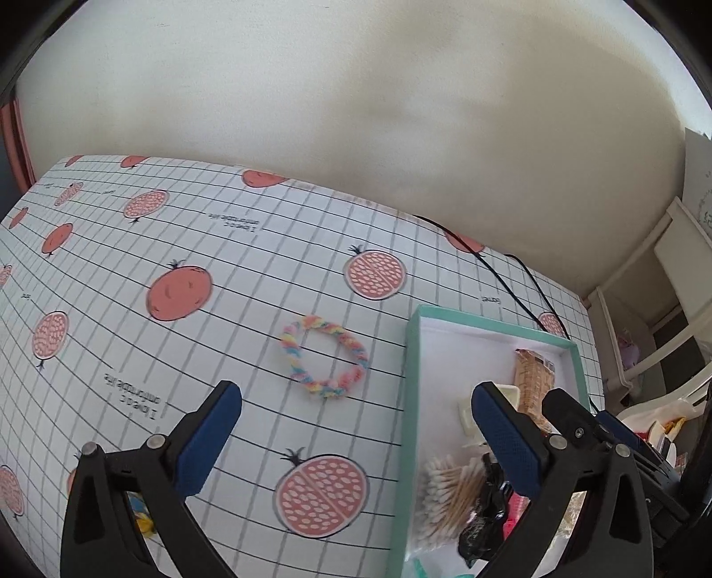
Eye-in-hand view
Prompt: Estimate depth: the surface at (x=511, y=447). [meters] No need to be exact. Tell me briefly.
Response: Depth: 0.07 m.

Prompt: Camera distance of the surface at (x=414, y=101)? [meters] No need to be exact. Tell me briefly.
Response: It's about 0.29 m away.

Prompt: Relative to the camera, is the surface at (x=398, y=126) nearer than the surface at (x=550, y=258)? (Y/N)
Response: Y

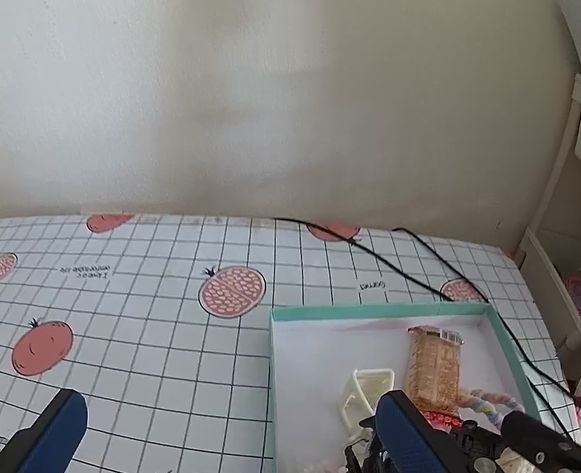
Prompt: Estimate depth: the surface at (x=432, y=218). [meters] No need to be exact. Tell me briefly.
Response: Depth: 0.51 m.

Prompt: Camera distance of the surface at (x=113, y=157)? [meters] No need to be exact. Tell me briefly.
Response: It's about 0.46 m away.

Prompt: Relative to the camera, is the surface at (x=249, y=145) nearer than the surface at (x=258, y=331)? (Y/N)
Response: N

